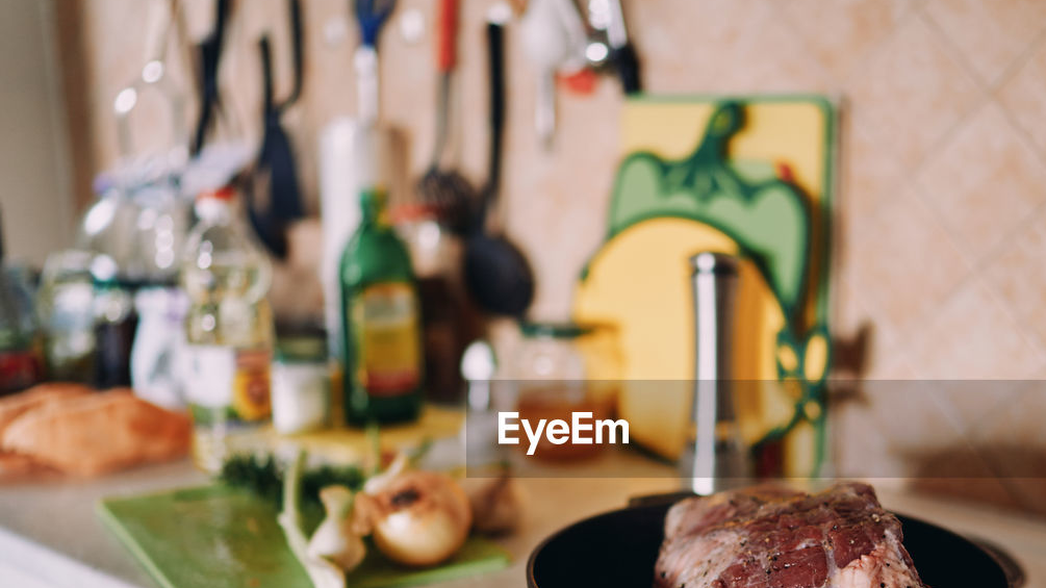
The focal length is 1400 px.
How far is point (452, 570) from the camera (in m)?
1.04
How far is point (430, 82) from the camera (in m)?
1.60
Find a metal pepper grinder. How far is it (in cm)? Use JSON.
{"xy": [714, 381], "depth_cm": 120.2}
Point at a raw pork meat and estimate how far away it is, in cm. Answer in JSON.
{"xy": [791, 577], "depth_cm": 80.8}
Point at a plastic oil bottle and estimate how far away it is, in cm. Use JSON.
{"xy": [227, 332], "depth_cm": 138.6}
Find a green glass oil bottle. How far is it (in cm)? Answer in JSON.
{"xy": [379, 323], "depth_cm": 141.9}
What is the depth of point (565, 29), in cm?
139.4
